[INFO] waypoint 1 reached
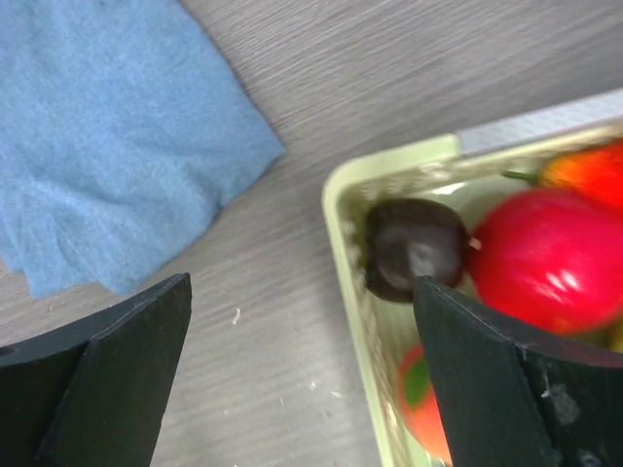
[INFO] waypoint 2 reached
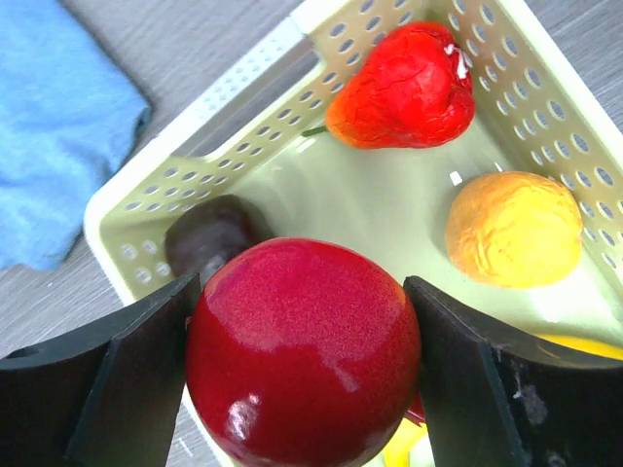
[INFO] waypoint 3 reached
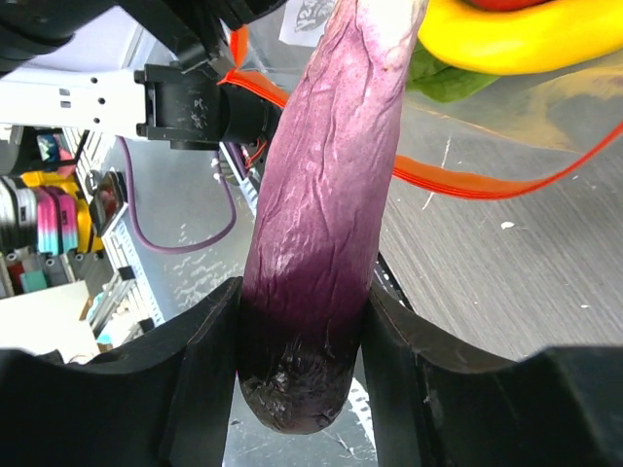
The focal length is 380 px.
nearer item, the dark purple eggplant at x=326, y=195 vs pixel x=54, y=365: pixel x=54, y=365
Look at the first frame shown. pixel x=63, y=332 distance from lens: 4 inches
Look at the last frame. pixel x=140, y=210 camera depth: 28 inches
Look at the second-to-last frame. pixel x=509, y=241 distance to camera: 6 inches
